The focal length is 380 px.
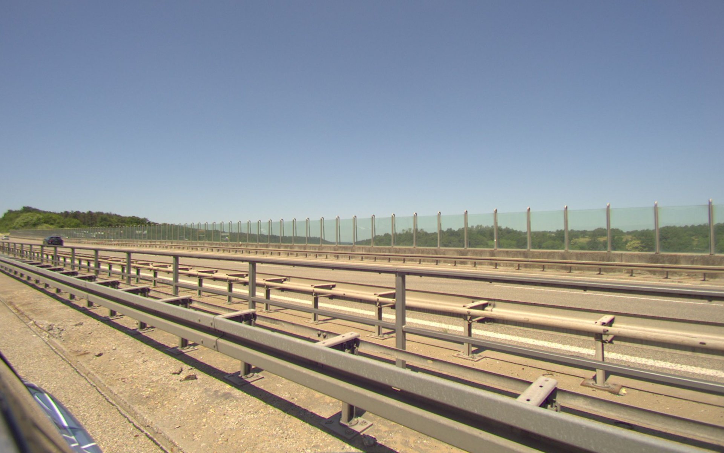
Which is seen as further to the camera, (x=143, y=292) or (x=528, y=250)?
(x=528, y=250)

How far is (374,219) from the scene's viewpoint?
1197 inches

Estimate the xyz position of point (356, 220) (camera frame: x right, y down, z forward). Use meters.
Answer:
(0.03, -0.39, 31.52)

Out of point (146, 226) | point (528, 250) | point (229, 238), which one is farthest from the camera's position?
point (146, 226)

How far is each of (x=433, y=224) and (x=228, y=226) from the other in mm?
27293

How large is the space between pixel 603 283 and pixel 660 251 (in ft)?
18.6

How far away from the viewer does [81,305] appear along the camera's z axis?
24.2 ft

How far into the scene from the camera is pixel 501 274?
19.9m

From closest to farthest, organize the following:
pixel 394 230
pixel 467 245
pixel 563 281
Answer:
1. pixel 563 281
2. pixel 467 245
3. pixel 394 230

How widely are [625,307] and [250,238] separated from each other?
1486 inches

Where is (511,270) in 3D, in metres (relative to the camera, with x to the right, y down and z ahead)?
(9.07, 2.56, 21.94)

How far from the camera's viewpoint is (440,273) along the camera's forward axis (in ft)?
66.8

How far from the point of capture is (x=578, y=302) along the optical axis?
9700mm

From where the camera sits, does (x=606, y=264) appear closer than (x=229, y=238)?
Yes

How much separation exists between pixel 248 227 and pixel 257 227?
2.11 m

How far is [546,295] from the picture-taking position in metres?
11.1

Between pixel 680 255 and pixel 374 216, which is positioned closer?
pixel 680 255

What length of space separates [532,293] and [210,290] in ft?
30.9

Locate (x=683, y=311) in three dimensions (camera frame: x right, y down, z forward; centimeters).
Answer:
(743, 190, 855)

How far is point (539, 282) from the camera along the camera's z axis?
15.2 meters

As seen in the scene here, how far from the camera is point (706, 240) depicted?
17.3 metres

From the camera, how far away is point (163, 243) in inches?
2247

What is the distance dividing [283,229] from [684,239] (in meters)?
30.8
